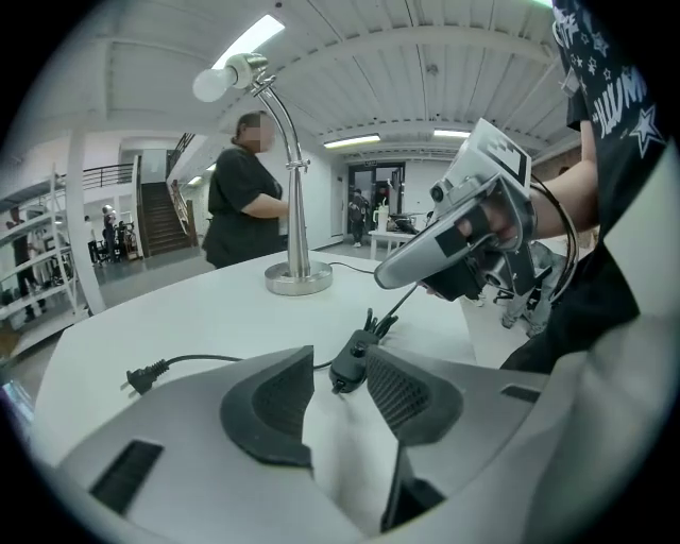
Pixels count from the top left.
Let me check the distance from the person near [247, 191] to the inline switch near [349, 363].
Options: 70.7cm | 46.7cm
70.7cm
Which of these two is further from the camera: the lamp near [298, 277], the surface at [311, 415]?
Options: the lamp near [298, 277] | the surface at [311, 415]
the lamp near [298, 277]
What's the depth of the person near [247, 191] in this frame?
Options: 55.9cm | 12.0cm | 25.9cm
55.9cm
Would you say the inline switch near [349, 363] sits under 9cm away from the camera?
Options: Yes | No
No
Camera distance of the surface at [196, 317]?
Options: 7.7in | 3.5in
7.7in
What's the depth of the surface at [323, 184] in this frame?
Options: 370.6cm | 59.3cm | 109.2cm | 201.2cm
370.6cm
